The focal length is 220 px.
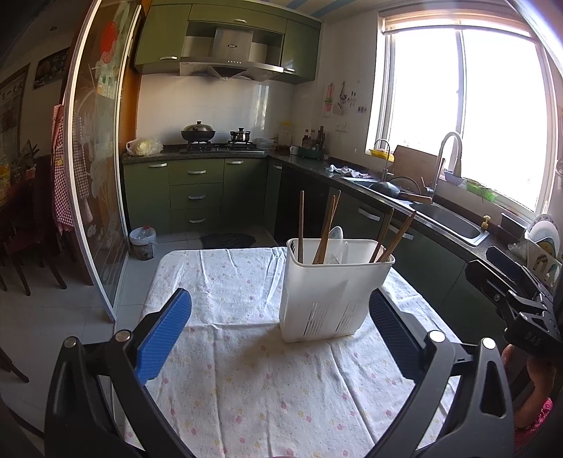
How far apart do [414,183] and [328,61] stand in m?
1.55

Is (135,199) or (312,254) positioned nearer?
(312,254)

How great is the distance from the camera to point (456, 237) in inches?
23.11

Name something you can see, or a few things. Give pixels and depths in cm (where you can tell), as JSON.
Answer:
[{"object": "floral cloth", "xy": [246, 370], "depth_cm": 25.7}, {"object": "bin", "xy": [143, 241], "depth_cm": 146.7}, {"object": "white plastic utensil holder", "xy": [334, 292], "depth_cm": 26.6}, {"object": "glass sliding door", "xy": [95, 176]}]

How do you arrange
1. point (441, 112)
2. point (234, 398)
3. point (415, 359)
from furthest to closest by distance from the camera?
1. point (441, 112)
2. point (234, 398)
3. point (415, 359)

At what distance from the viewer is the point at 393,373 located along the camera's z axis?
10.01 inches

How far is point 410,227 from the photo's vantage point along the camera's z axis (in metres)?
0.72

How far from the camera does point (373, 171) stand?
1.49 m

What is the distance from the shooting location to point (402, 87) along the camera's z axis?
1.20 metres

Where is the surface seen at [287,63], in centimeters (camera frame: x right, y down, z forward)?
(7.7, -162.1, 164.4)

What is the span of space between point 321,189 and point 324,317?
3.364 ft

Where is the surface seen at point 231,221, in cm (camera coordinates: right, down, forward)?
(-45.6, -9.0, 201.3)

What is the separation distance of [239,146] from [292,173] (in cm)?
77.7

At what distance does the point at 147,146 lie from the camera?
4.698 ft

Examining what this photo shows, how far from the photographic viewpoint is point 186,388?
0.21 m

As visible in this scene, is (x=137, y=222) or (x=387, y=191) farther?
(x=137, y=222)

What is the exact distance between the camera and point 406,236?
2.417 feet

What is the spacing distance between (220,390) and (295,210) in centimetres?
139.2
